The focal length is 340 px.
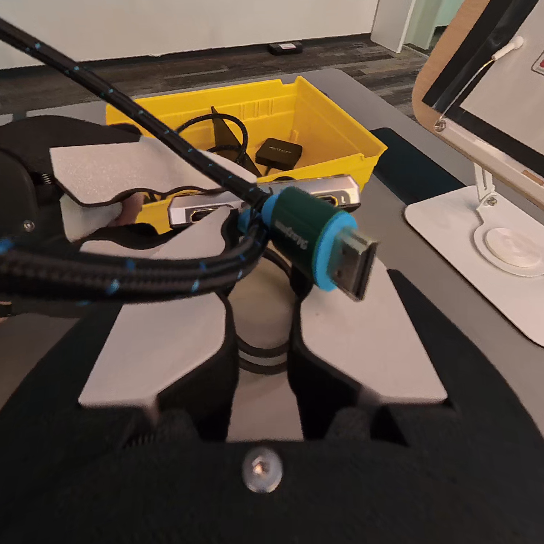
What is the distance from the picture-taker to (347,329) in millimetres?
80

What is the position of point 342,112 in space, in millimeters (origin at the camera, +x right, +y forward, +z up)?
(92, 423, 211)

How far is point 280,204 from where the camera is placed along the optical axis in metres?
0.092

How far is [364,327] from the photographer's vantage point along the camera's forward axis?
3.17 inches

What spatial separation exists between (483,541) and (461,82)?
39.9cm

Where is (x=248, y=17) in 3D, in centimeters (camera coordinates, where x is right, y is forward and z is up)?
(-18.1, 250.9, 206.7)

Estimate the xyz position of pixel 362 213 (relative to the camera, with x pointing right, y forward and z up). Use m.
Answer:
(0.123, 0.460, 0.085)

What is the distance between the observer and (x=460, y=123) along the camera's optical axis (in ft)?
1.095

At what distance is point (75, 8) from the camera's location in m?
2.025

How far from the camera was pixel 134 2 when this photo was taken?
84.03 inches

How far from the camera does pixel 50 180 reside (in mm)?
155

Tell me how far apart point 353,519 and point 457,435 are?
0.080ft

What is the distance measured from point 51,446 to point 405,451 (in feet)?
0.186

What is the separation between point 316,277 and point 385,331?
19mm

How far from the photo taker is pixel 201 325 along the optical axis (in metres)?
0.080

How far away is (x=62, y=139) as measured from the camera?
145 mm
